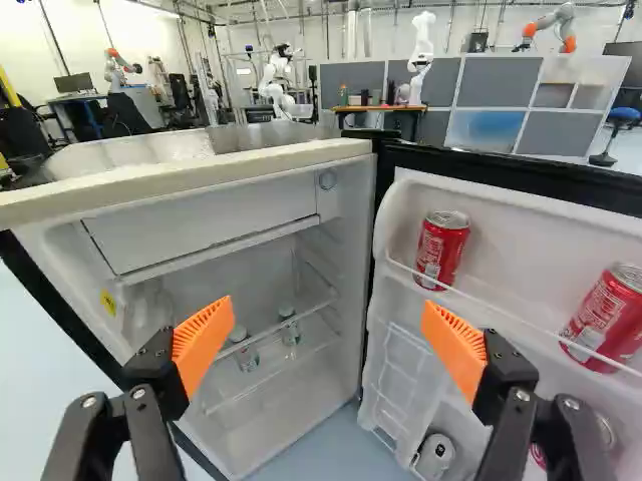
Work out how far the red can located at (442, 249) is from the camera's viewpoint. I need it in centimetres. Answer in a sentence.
The depth at the red can located at (442, 249) is 30 centimeters.

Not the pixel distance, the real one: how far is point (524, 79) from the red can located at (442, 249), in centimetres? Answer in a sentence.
distance from point (524, 79) to the red can located at (442, 249) is roughly 381 centimeters

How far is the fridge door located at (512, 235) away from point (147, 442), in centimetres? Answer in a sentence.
Measured point to point, the fridge door located at (512, 235) and point (147, 442) are 36 centimeters apart.

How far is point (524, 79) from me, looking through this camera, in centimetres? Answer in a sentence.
Along the camera's viewing axis, point (524, 79) is 275 centimeters out.

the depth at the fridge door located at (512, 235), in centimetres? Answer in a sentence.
The estimated depth of the fridge door located at (512, 235) from the camera is 29 centimeters.

